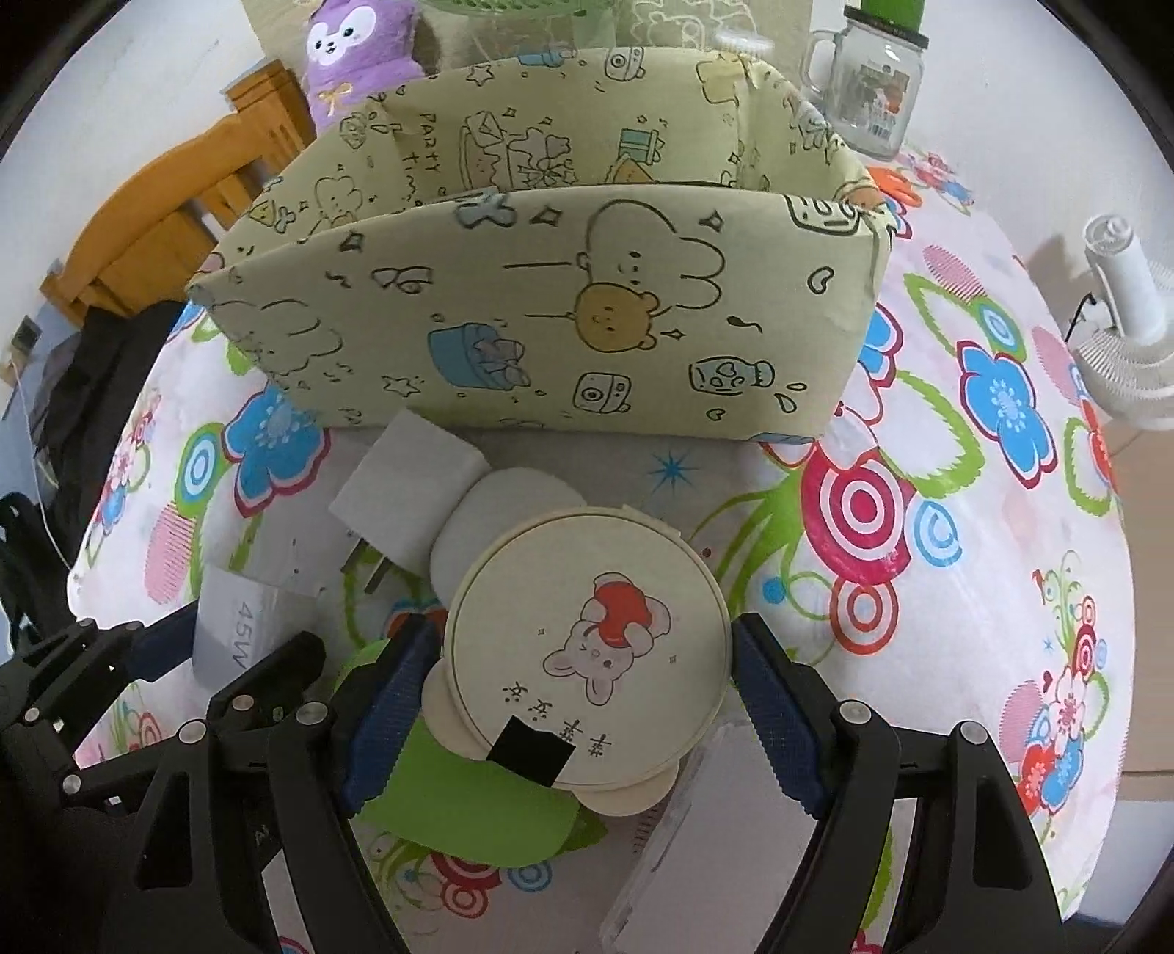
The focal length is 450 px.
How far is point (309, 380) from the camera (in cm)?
13.7
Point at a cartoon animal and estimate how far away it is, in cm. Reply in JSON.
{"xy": [617, 627], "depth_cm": 11.0}
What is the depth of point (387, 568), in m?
0.156
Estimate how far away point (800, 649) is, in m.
0.133
